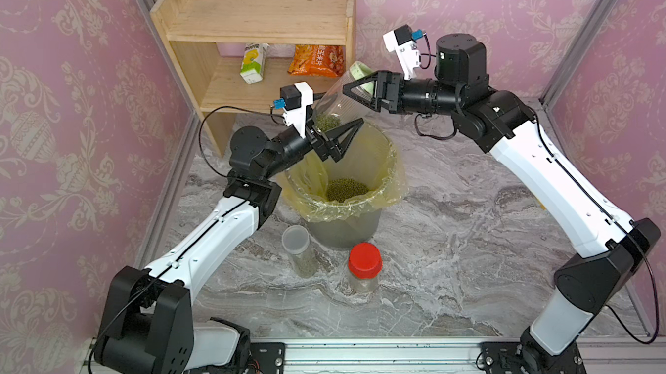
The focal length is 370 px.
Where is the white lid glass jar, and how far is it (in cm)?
(295, 238), 74.4 cm
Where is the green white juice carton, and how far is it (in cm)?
(254, 55), 97.1 cm
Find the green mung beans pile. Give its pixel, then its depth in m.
(337, 189), 0.973 m
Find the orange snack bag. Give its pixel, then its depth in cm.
(306, 60), 97.2 cm
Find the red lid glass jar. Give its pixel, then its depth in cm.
(365, 260), 76.1 cm
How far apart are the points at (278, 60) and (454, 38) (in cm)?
61.2
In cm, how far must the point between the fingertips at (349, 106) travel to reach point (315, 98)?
6.6
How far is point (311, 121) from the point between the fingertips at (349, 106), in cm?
8.0
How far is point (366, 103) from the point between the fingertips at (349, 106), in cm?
9.6
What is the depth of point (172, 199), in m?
1.02
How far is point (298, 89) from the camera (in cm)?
59.4
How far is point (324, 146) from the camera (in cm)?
63.6
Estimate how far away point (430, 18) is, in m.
1.02
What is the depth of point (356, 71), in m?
0.62
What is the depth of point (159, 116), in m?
1.06
